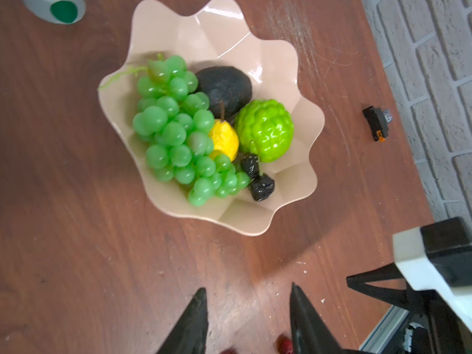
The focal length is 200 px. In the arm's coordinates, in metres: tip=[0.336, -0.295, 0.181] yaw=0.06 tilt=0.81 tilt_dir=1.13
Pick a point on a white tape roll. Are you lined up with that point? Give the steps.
White tape roll: pixel (56, 4)
Going straight down, the gripper lands at: (184, 255)
Error right in the image ≈ -0.142 m
Error up in the image ≈ 0.234 m
Image right, in the arm's axes = (cos(yaw), sin(yaw)) = (cos(0.06), sin(0.06)) = (0.998, 0.060)
Image up, in the arm's axes = (-sin(yaw), cos(yaw)) = (-0.060, 0.998)
Move = error right × image right + error up × image up = -0.142 × (0.998, 0.060) + 0.234 × (-0.060, 0.998) = (-0.156, 0.225) m
Goal = tip + move = (0.336, -0.295) + (-0.156, 0.225) = (0.180, -0.070) m
Length of the move = √((-0.156)² + 0.225²) = 0.274 m
Lined up (within 0.02 m)? 0.274 ≥ 0.02, so no
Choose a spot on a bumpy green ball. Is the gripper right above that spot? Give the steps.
Bumpy green ball: pixel (265, 130)
Going straight down, the gripper lands at: (184, 255)
Error right in the image ≈ 0.067 m
Error up in the image ≈ 0.128 m
Image right, in the arm's axes = (cos(yaw), sin(yaw)) = (cos(0.06), sin(0.06)) = (0.998, 0.060)
Image up, in the arm's axes = (-sin(yaw), cos(yaw)) = (-0.060, 0.998)
Move = error right × image right + error up × image up = 0.067 × (0.998, 0.060) + 0.128 × (-0.060, 0.998) = (0.059, 0.132) m
Goal = tip + move = (0.336, -0.295) + (0.059, 0.132) = (0.395, -0.163) m
Length of the move = √(0.059² + 0.132²) = 0.145 m
Lined up (within 0.02 m)? 0.145 ≥ 0.02, so no
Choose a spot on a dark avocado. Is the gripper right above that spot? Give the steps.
Dark avocado: pixel (226, 89)
Going straight down, the gripper lands at: (184, 255)
Error right in the image ≈ 0.023 m
Error up in the image ≈ 0.172 m
Image right, in the arm's axes = (cos(yaw), sin(yaw)) = (cos(0.06), sin(0.06)) = (0.998, 0.060)
Image up, in the arm's axes = (-sin(yaw), cos(yaw)) = (-0.060, 0.998)
Move = error right × image right + error up × image up = 0.023 × (0.998, 0.060) + 0.172 × (-0.060, 0.998) = (0.013, 0.173) m
Goal = tip + move = (0.336, -0.295) + (0.013, 0.173) = (0.349, -0.122) m
Length of the move = √(0.013² + 0.173²) = 0.173 m
Lined up (within 0.02 m)? 0.173 ≥ 0.02, so no
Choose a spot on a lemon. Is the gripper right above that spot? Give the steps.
Lemon: pixel (226, 142)
Going straight down, the gripper lands at: (184, 255)
Error right in the image ≈ 0.027 m
Error up in the image ≈ 0.115 m
Image right, in the arm's axes = (cos(yaw), sin(yaw)) = (cos(0.06), sin(0.06)) = (0.998, 0.060)
Image up, in the arm's axes = (-sin(yaw), cos(yaw)) = (-0.060, 0.998)
Move = error right × image right + error up × image up = 0.027 × (0.998, 0.060) + 0.115 × (-0.060, 0.998) = (0.020, 0.116) m
Goal = tip + move = (0.336, -0.295) + (0.020, 0.116) = (0.356, -0.179) m
Length of the move = √(0.020² + 0.116²) = 0.118 m
Lined up (within 0.02 m)? 0.118 ≥ 0.02, so no
